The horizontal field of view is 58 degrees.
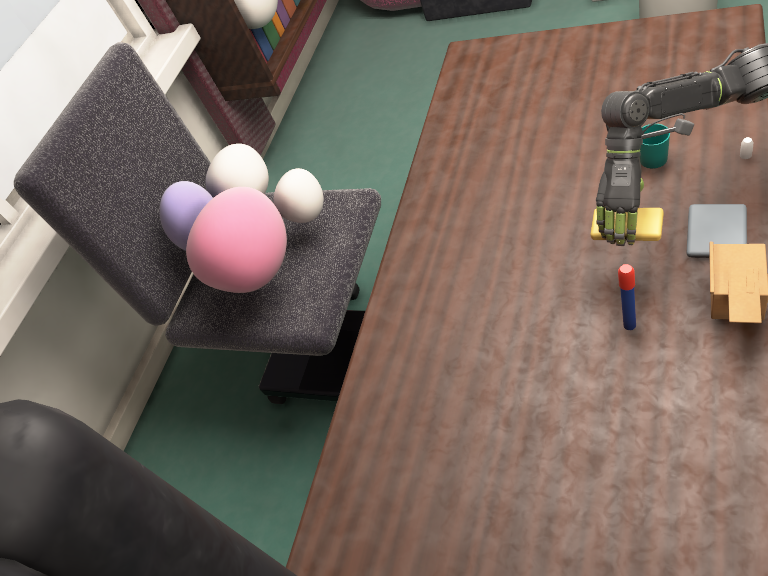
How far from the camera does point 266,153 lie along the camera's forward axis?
3361 mm

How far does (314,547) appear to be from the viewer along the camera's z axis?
4.238 ft

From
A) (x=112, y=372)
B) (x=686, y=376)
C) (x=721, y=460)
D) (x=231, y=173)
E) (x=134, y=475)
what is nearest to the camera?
(x=134, y=475)

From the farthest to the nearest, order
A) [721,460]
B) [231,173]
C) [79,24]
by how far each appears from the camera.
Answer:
1. [79,24]
2. [231,173]
3. [721,460]

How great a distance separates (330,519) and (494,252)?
684 mm

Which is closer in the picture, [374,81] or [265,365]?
[265,365]

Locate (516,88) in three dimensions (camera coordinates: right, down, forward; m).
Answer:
(0.365, -0.549, 1.911)

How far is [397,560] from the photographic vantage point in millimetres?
1230

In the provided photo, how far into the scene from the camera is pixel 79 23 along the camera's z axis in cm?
229.8

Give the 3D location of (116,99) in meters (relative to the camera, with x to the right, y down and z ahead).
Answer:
(-0.708, -0.499, 1.836)

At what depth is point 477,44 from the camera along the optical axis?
82.33 inches

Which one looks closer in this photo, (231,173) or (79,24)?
(231,173)

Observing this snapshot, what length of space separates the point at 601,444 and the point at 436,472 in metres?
0.305

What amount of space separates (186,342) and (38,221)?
23.31 inches

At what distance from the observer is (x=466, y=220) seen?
167.2 centimetres

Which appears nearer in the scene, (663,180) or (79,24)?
(663,180)

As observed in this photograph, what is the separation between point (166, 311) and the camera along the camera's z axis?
203.1 centimetres

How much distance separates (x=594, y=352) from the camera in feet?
4.450

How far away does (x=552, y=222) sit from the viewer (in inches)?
62.44

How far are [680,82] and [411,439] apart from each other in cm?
83.9

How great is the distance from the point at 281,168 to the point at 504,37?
1.462 m

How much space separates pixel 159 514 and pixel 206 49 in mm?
2429

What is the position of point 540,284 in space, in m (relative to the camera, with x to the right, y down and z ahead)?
(0.337, -0.008, 1.493)
